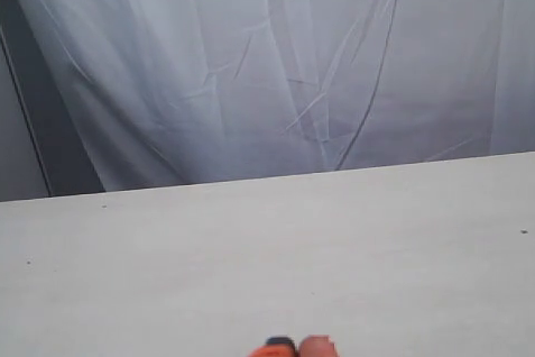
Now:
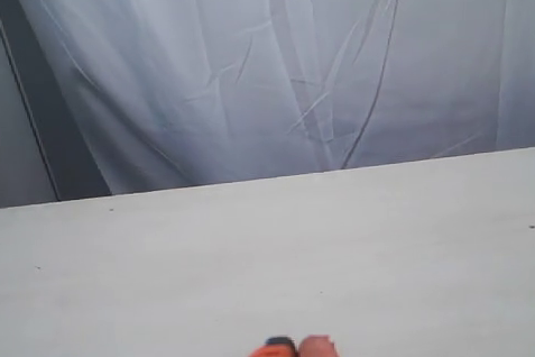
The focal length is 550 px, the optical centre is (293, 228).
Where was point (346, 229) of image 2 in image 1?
[339, 230]
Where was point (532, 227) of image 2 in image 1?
[524, 232]
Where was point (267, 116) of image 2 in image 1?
[263, 115]
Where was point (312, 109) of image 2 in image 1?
[308, 109]
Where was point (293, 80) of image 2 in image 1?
[289, 80]
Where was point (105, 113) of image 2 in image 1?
[102, 110]
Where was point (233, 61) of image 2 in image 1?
[230, 60]
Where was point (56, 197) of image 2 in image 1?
[49, 192]
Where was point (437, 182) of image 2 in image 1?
[431, 185]
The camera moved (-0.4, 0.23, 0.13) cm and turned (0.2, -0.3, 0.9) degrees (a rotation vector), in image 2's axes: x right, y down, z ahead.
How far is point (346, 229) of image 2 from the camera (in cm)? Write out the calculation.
Same point in image 1: (339, 230)
Lens distortion: small
Corrected for the turn = (339, 230) rotated by (-0.2, 0.3, -0.9) degrees = (342, 231)
Disparity in x = 342 - 346 = -4 px, too small to triangulate
Estimated depth ≈ 57.1 cm
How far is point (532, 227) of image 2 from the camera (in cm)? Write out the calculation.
Same point in image 1: (524, 232)
Lens distortion: small
Corrected for the turn = (524, 232) rotated by (-0.2, 0.3, -0.9) degrees = (527, 230)
Disparity in x = 527 - 532 = -5 px, too small to triangulate
Estimated depth ≈ 54.3 cm
